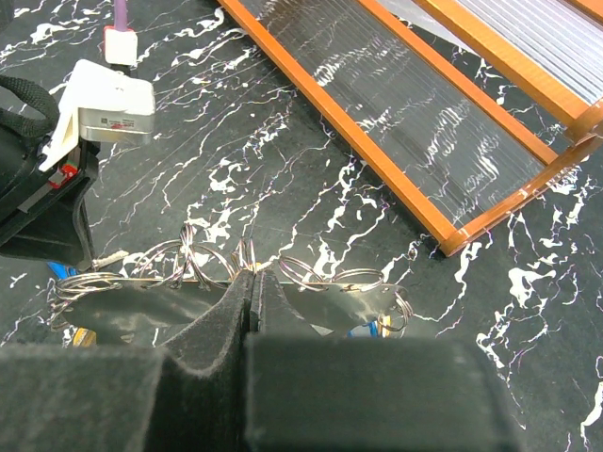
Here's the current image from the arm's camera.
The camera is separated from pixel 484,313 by 0.376 meters.
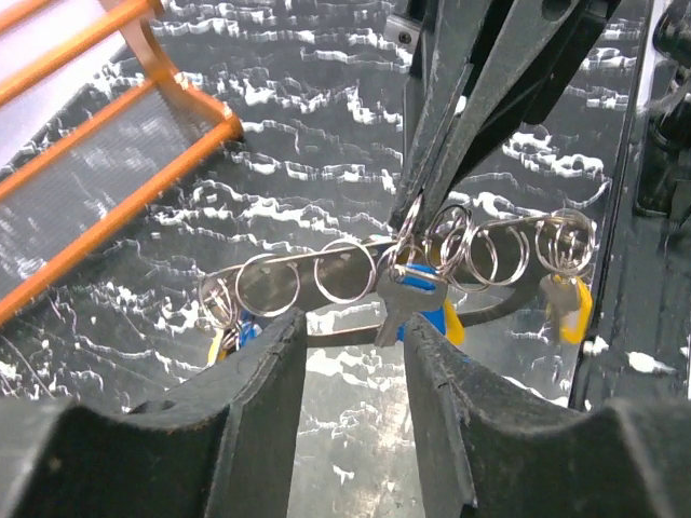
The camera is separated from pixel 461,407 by 0.072 meters.
